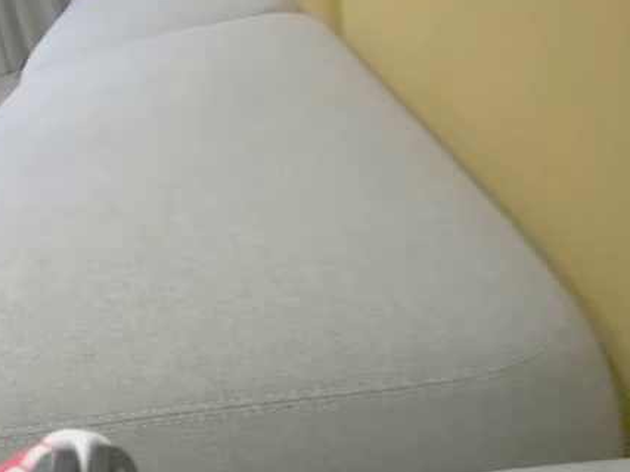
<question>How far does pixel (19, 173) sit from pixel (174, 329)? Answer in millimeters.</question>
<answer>approx. 377mm</answer>
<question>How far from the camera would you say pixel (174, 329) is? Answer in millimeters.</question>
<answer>approx. 453mm</answer>
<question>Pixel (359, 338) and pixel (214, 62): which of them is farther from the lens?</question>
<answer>pixel (214, 62)</answer>
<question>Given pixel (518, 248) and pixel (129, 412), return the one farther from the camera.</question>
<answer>pixel (518, 248)</answer>
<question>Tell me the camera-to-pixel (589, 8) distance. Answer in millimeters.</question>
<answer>approx. 533mm</answer>
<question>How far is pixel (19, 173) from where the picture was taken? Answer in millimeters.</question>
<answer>approx. 737mm</answer>
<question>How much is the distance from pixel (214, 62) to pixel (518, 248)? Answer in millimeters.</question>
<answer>approx. 613mm</answer>
